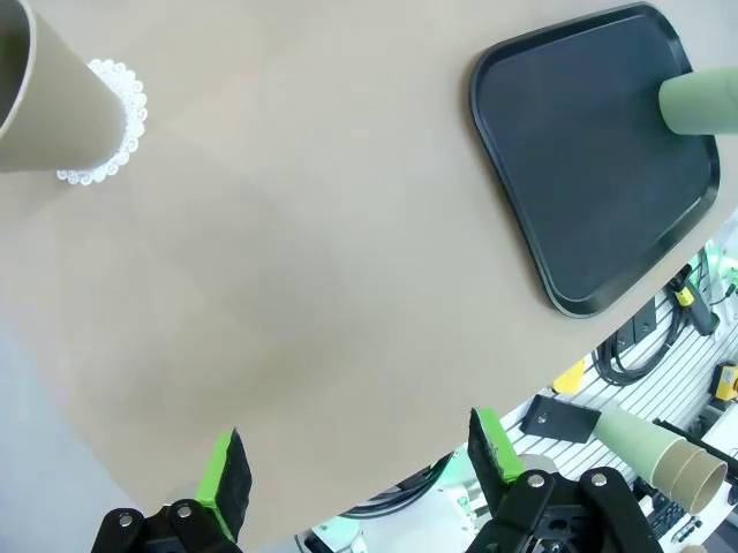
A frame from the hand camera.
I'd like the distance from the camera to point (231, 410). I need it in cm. 31.8 cm
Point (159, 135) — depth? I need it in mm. 267 mm
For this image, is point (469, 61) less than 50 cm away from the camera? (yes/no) yes
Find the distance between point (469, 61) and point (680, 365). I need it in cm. 72.0 cm
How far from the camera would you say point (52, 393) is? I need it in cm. 28.1 cm
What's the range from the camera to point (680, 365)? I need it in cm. 64.2 cm
